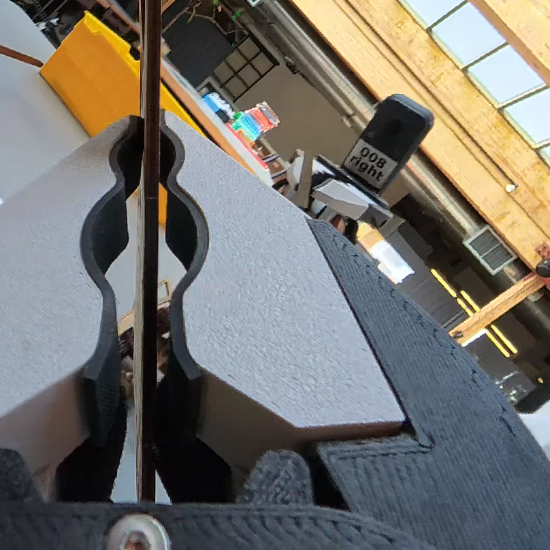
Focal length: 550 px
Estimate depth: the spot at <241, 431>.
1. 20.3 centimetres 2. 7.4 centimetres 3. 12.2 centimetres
2
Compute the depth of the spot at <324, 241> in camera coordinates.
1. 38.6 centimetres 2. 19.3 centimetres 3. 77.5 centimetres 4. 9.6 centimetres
4
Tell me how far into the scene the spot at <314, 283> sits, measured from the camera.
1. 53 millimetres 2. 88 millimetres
2
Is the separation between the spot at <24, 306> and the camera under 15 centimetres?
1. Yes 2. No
1
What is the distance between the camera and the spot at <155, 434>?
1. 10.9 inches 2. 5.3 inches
2
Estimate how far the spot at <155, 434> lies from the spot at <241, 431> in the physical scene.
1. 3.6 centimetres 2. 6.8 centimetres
2
